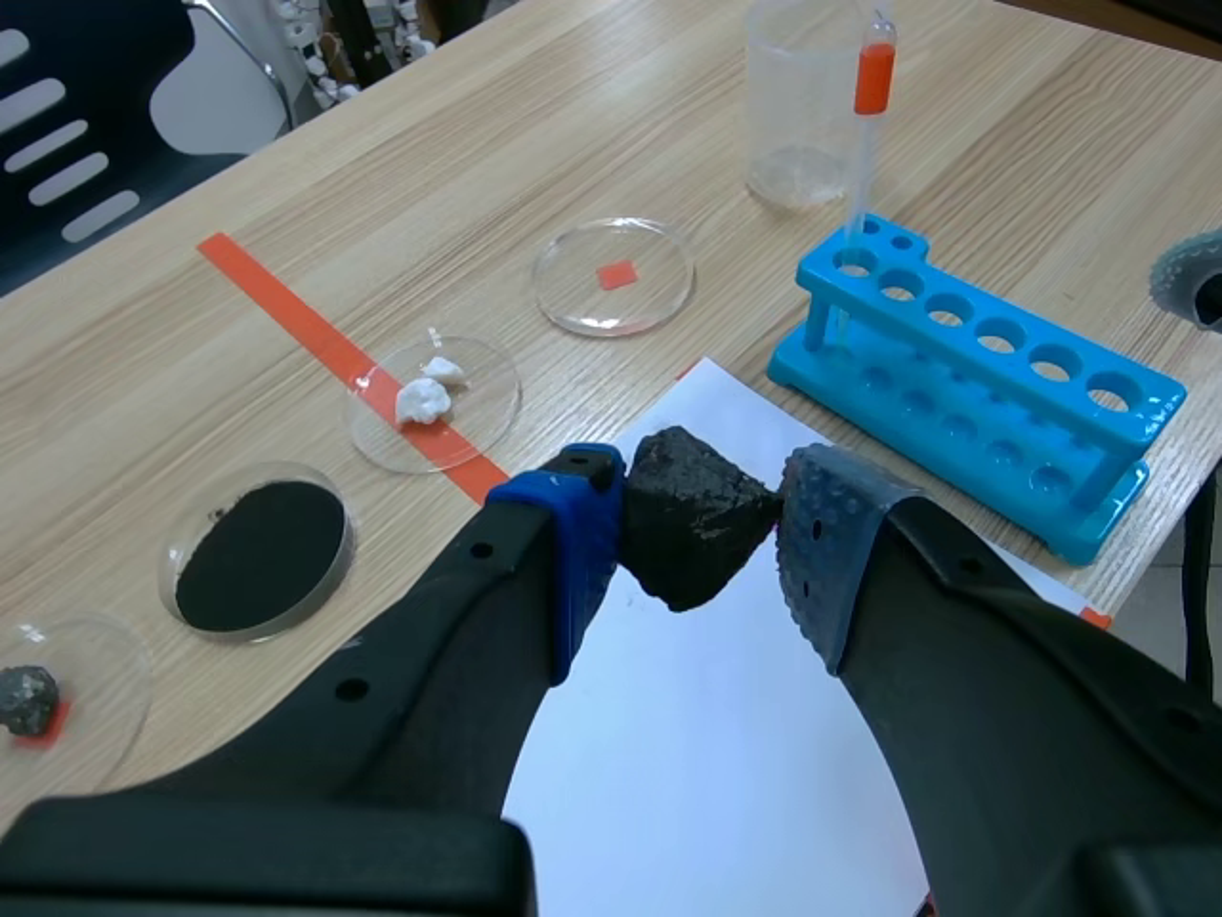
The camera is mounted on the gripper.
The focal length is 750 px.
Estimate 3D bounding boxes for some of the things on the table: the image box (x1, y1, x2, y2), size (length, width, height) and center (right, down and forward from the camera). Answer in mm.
- blue test tube rack: [768, 216, 1186, 565], [157, 88, 74], [161, -42, 324] mm

